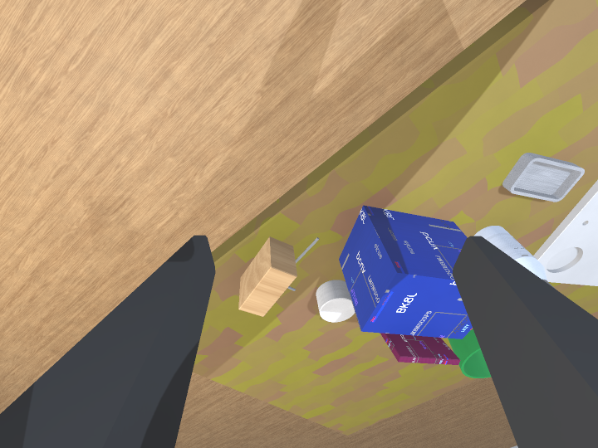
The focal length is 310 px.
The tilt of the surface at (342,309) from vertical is 90 degrees.
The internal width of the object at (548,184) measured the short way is 0.035 m.
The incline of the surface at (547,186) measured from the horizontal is 0 degrees.
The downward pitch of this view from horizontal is 53 degrees.
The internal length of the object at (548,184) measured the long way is 0.065 m.
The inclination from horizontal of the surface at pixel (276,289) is 0 degrees.
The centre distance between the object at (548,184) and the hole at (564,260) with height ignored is 0.159 m.
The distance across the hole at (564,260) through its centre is 0.047 m.
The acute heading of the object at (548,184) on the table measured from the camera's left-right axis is 14 degrees.
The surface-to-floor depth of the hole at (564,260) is 0.006 m.
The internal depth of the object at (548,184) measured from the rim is 0.010 m.
